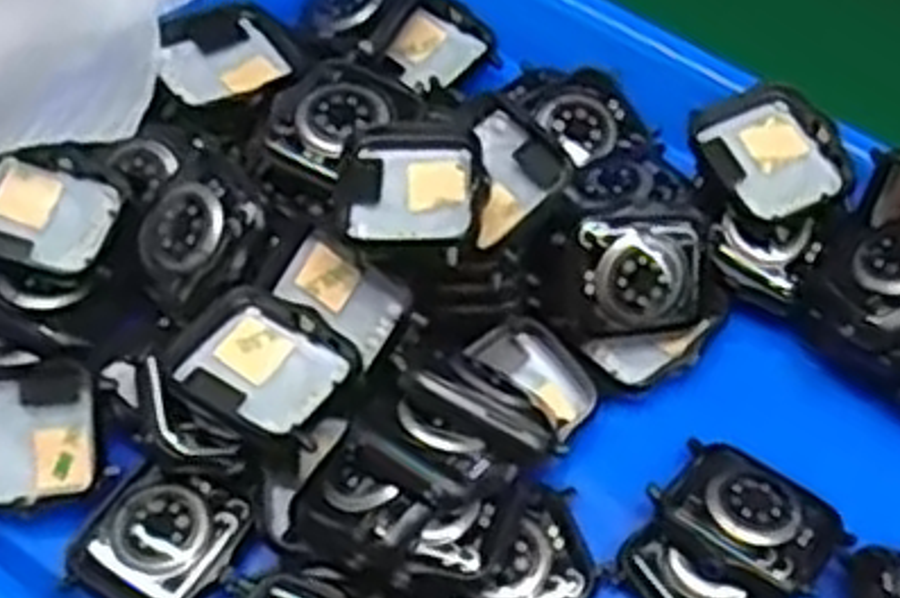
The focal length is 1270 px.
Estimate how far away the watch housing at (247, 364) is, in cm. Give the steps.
Endpoints: (309, 309), (206, 419)
True span ~ 3.9 cm
Span in the image = sqrt((309 - 206)**2 + (419 - 309)**2) = 151 px
Depth = focal length * true span / span in the image = 1270 * 3.9 / 151 = 32.8 cm
